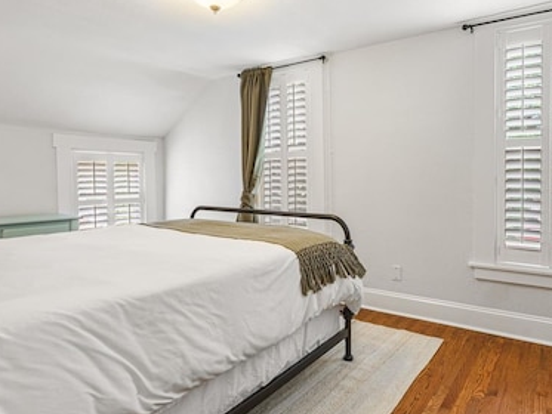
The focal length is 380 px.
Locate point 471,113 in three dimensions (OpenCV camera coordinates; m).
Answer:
(1.51, -0.72, 2.75)

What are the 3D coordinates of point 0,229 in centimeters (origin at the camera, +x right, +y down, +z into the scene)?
(-237, 18, 374)

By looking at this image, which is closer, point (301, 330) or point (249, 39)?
point (301, 330)

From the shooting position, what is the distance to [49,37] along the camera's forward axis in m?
3.36

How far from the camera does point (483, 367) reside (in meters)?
2.27

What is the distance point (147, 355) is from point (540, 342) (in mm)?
2617

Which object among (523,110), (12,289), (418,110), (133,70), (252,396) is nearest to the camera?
(12,289)

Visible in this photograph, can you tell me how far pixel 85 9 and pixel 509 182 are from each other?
128 inches

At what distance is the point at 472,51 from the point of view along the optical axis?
270 centimetres

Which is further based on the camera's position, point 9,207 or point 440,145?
point 9,207

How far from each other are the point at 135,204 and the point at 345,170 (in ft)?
9.69

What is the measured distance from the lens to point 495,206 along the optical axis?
2689 millimetres

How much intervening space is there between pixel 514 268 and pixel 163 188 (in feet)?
14.2

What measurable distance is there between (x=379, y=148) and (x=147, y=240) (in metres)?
2.04

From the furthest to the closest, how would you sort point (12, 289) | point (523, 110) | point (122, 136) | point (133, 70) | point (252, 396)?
point (122, 136)
point (133, 70)
point (523, 110)
point (252, 396)
point (12, 289)

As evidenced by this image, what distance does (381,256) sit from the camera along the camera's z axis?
3.36m

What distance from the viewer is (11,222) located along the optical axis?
12.4ft

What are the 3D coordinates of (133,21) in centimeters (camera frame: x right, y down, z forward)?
(-104, -141, 299)

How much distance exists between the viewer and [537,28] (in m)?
2.41

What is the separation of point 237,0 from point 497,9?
1.79 m

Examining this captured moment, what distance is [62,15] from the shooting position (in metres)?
2.91

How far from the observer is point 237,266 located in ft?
5.55

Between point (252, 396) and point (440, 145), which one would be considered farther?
point (440, 145)
